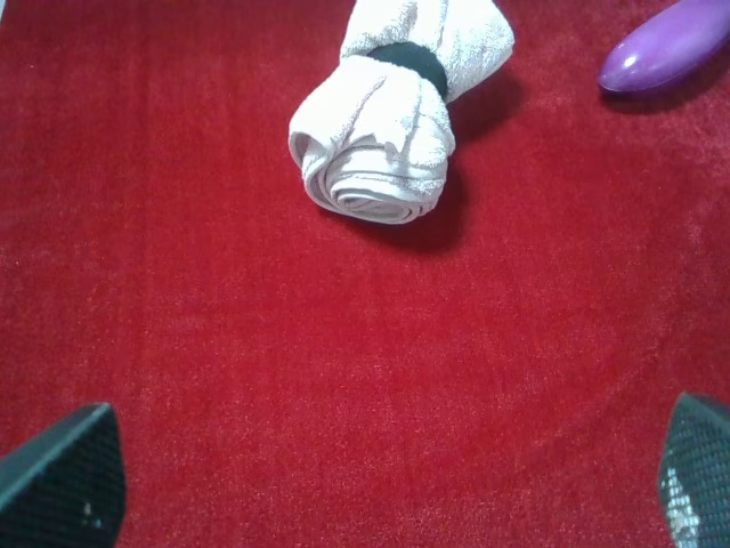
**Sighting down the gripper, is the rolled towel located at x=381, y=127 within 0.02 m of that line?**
Yes

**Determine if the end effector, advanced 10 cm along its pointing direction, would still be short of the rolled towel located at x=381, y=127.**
Yes

